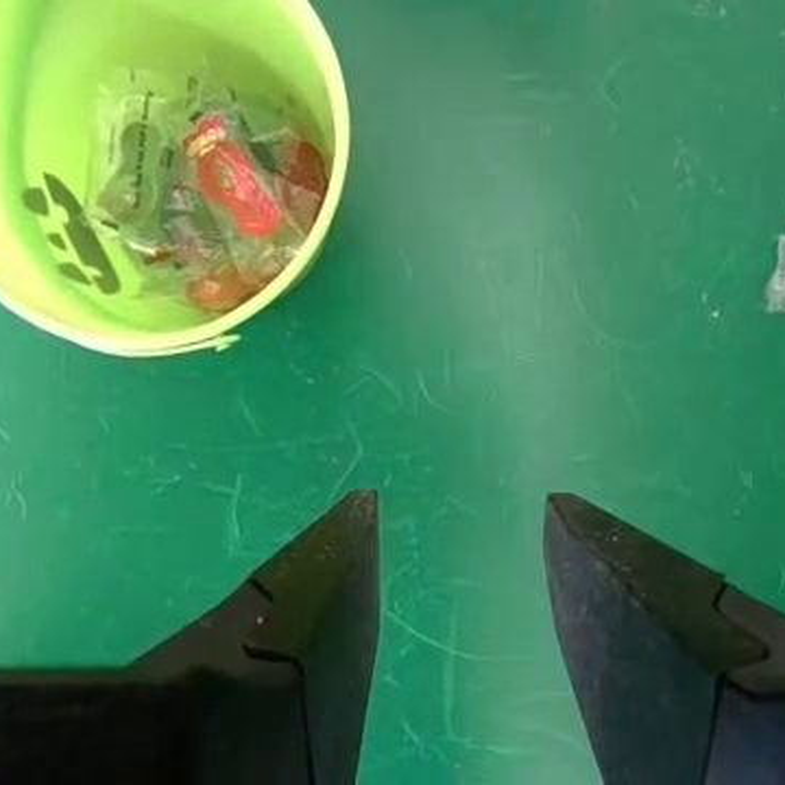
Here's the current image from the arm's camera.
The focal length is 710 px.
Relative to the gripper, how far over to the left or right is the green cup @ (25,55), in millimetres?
153 mm left to line up with the green cup @ (25,55).
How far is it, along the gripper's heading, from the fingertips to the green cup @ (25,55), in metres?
Around 0.197 m forward.
